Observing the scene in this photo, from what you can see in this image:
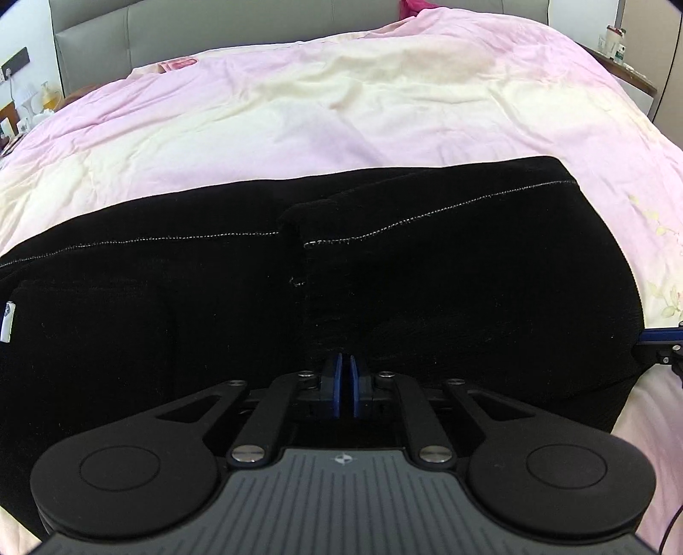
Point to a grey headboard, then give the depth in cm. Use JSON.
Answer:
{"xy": [213, 30], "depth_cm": 65.3}

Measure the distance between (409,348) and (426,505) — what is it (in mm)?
123

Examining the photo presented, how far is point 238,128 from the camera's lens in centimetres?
34.6

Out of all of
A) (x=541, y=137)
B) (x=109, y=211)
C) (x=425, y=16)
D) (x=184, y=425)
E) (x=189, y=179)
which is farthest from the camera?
(x=425, y=16)

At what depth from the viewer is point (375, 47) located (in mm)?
384

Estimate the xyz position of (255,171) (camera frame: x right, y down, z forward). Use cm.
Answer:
(-8.2, -11.1, 29.1)

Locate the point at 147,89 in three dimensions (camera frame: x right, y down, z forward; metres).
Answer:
(-0.398, -0.406, 0.477)

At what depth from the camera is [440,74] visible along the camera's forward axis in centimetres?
41.4

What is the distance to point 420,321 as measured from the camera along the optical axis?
0.570ft

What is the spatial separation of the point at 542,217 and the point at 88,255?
0.34m

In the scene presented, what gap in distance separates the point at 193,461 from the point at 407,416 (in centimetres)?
5.3

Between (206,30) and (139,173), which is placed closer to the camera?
(139,173)

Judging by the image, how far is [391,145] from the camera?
31.7cm

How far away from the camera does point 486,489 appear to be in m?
0.05

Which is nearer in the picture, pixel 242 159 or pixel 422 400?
pixel 422 400

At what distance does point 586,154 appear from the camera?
0.34 meters

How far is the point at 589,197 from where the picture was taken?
28.4cm

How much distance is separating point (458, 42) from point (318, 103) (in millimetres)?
322
